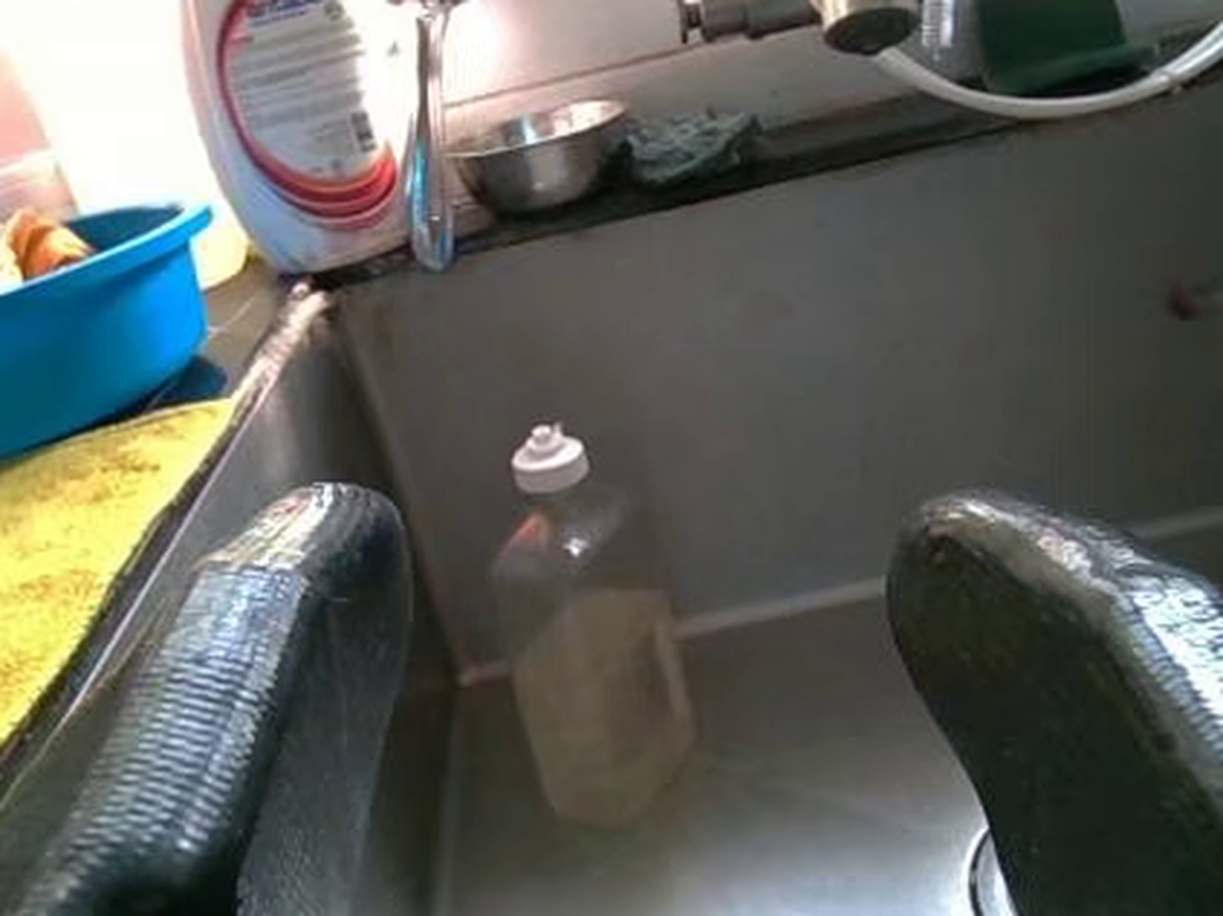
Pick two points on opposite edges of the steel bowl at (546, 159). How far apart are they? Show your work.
Real span ≈ 7.3 cm
Edges: (464, 180), (624, 140)
Span in pixels = √((624 − 464)² + (180 − 140)²) = 165 px
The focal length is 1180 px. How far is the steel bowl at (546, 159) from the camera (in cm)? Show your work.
Distance from the camera = focal length × real span / span in pixels = 1180 × 7.3 / 165 = 52.2 cm
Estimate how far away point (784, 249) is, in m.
0.521
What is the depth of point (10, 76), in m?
0.521
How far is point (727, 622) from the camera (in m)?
0.598
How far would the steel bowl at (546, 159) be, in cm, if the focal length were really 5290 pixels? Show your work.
Distance from the camera = focal length × real span / span in pixels = 5290 × 7.3 / 165 = 234.0 cm
